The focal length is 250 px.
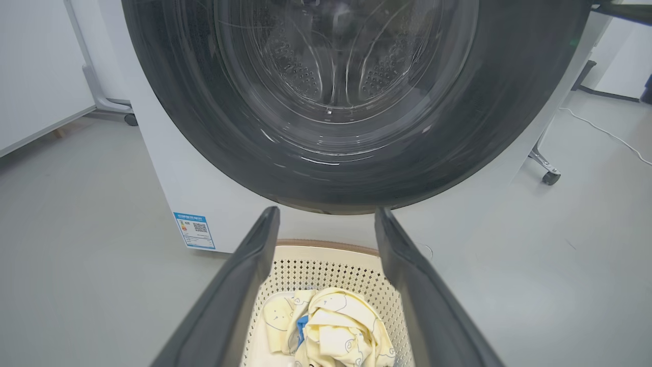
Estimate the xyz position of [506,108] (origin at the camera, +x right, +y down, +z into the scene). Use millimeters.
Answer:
(203, -77, 275)

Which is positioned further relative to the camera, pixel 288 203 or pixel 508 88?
pixel 288 203

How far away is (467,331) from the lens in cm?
5.6

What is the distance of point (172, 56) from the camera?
28.6 centimetres

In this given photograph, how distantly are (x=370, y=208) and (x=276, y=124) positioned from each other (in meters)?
0.186

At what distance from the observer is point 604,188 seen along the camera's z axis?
36.20 inches

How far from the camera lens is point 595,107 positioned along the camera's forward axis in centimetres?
186.6

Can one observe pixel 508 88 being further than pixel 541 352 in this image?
No

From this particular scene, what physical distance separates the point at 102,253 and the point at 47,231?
18.3 centimetres

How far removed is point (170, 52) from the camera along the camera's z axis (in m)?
0.283

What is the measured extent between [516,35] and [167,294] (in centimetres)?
66.9

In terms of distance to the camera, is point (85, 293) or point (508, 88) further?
point (85, 293)

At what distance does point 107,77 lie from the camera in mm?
966

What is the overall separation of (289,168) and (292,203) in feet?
0.196

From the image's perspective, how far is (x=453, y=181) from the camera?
331mm

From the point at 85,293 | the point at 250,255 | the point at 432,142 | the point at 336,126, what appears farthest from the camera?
the point at 85,293

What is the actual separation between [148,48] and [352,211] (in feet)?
1.084

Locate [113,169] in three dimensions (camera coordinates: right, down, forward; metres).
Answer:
(-0.679, -0.026, 0.786)

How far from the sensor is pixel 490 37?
0.831ft

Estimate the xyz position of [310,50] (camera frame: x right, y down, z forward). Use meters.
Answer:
(-0.019, -0.169, 0.333)

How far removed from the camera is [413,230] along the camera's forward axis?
0.450 m

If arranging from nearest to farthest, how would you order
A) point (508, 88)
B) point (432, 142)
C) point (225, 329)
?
1. point (225, 329)
2. point (508, 88)
3. point (432, 142)

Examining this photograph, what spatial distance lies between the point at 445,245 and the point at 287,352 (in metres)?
0.335
